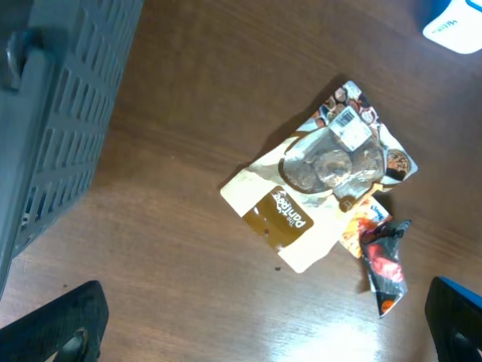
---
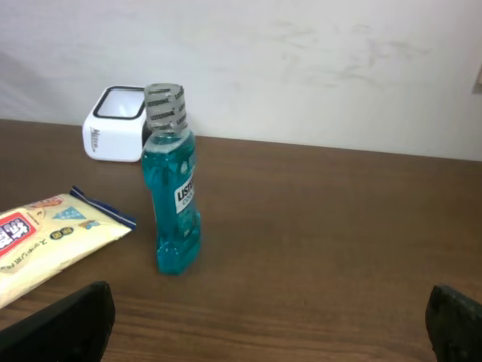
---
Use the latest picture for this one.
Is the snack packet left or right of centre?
left
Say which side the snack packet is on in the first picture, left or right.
right
